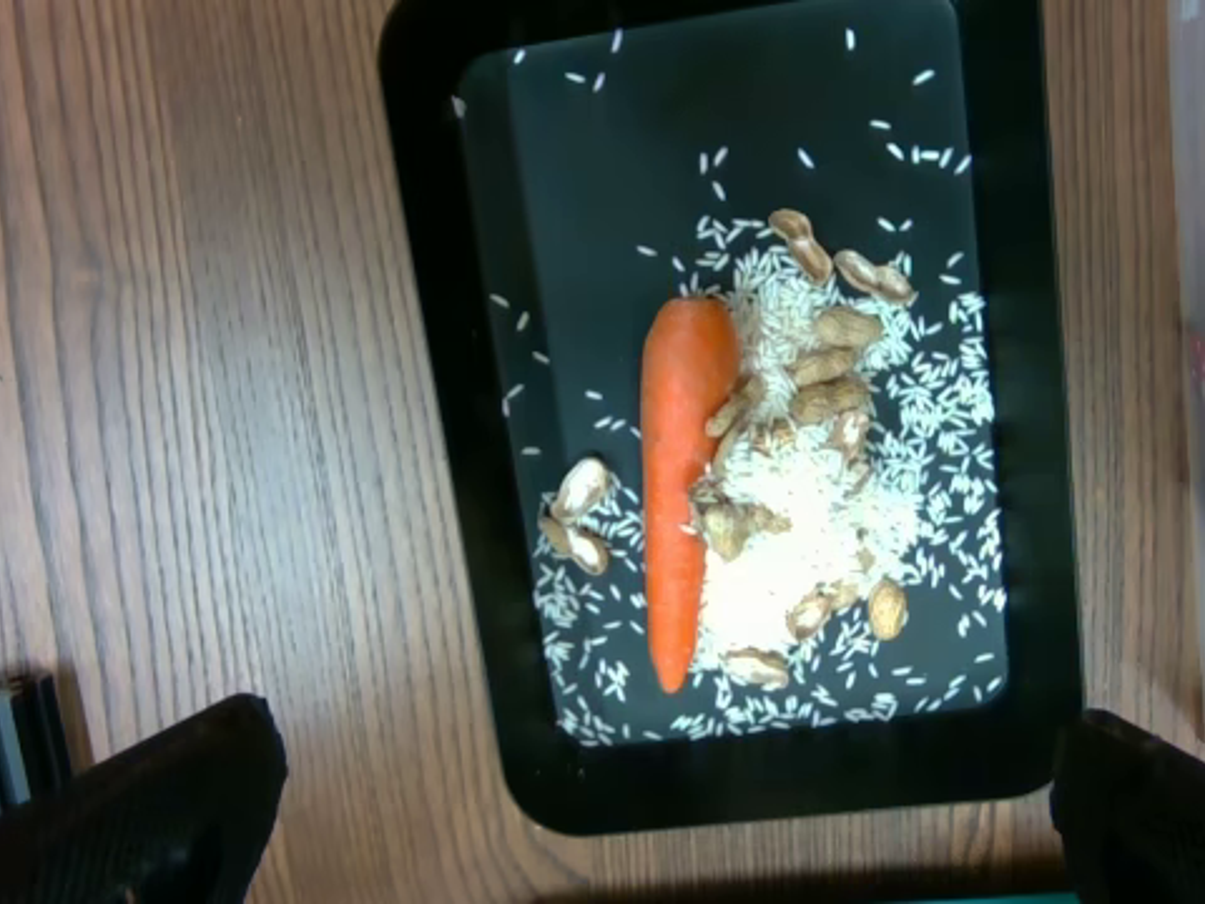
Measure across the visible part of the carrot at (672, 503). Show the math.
True span ≈ 12.6 cm
Edges: (652, 664), (698, 301)
Span in the image = √((698 − 652)² + (664 − 301)²) = 366 px
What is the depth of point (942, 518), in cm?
28.4
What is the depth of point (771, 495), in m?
0.264
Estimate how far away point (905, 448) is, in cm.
28.0
